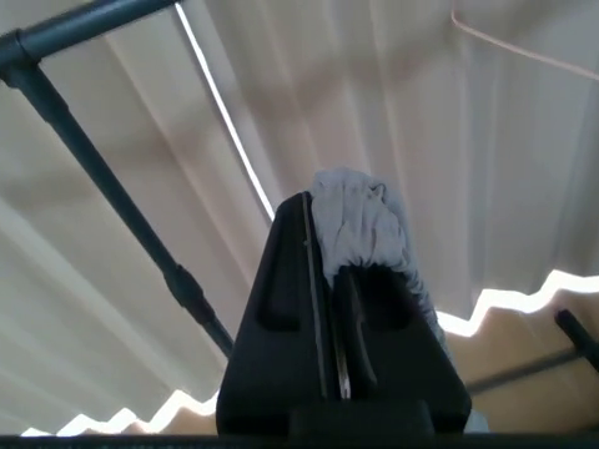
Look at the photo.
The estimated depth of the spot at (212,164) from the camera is 70 centimetres.
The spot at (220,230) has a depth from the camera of 83 centimetres.
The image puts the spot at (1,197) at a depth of 65 centimetres.
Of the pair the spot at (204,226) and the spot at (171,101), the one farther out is the spot at (204,226).
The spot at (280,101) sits 66 centimetres from the camera.
